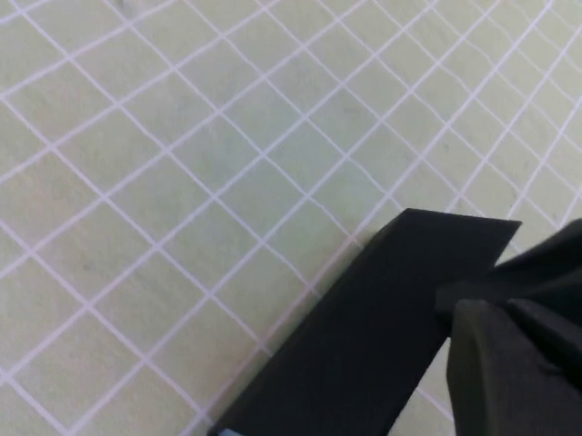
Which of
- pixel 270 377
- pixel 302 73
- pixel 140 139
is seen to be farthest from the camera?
pixel 302 73

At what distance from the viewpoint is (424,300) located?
10.61 inches

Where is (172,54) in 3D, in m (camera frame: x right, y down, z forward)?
(-0.073, -0.109, 0.350)

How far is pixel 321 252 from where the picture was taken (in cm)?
33.1

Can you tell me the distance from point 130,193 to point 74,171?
3.1 centimetres

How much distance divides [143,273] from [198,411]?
7.5 cm

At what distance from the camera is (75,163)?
0.30 m

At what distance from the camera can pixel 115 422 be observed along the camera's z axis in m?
0.26

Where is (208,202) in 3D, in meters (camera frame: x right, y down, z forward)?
(-0.045, -0.014, 0.316)

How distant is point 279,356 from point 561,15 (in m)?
0.47

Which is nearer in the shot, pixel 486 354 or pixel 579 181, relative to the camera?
pixel 486 354

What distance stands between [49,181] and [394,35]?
284mm

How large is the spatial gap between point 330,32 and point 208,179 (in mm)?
166

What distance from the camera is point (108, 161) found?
0.995 ft

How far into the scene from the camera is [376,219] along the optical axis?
1.173ft

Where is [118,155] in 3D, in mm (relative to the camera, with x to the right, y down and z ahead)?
(-94, -39, 307)

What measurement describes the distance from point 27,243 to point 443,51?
0.34 meters

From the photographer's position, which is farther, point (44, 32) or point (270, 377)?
point (44, 32)

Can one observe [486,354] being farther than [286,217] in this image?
No

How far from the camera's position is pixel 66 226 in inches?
11.05

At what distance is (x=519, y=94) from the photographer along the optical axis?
46.7 centimetres

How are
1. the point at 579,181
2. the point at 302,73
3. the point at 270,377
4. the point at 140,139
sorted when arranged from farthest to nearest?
1. the point at 579,181
2. the point at 302,73
3. the point at 140,139
4. the point at 270,377

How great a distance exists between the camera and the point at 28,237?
0.27 meters
